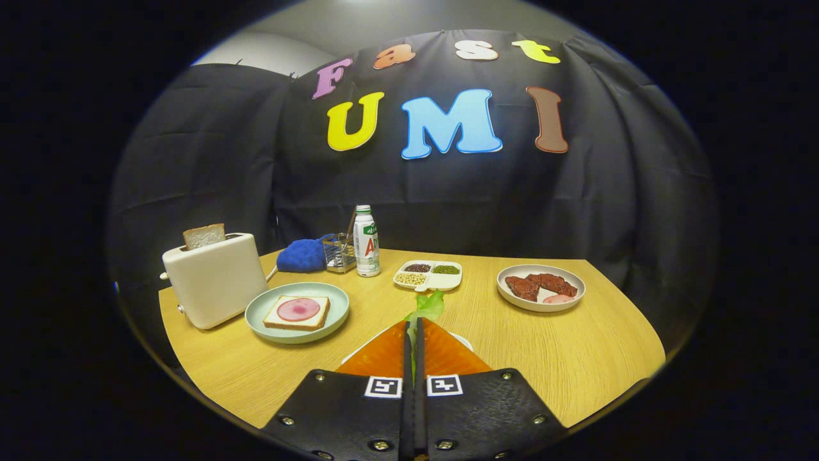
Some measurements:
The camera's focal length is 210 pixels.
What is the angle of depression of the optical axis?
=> 11°.
